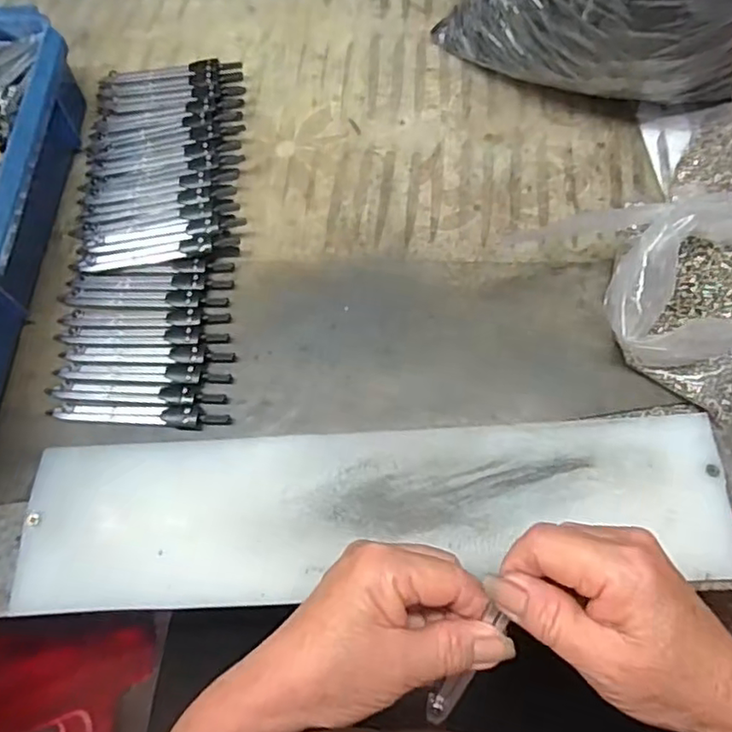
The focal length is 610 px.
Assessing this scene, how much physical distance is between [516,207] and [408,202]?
0.079 meters

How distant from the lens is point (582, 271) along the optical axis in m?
0.412

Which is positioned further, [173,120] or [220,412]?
[173,120]

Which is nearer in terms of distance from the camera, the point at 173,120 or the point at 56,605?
the point at 56,605

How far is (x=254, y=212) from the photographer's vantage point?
0.442m

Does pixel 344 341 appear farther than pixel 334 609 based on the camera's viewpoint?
Yes

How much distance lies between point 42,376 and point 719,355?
428mm

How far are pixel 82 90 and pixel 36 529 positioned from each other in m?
0.339

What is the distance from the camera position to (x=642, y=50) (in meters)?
0.366

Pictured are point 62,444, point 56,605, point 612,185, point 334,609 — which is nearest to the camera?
point 334,609

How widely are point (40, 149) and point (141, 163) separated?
67 mm

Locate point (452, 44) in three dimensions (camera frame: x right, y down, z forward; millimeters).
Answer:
(71, -261, 480)

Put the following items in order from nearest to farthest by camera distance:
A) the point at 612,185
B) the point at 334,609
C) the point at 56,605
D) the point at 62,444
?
1. the point at 334,609
2. the point at 56,605
3. the point at 62,444
4. the point at 612,185

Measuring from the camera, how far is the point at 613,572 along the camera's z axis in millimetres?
240

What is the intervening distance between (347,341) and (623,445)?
183 mm

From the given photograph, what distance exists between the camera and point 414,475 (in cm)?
36.3

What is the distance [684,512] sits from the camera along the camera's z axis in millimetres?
345

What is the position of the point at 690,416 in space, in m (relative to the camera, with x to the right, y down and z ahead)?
(0.198, 0.031, 0.367)

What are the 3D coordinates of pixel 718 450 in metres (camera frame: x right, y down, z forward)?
(0.210, 0.050, 0.358)

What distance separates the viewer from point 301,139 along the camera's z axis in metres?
0.466

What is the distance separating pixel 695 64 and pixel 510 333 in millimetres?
211

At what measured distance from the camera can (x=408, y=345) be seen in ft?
1.321

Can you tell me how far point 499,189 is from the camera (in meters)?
0.439
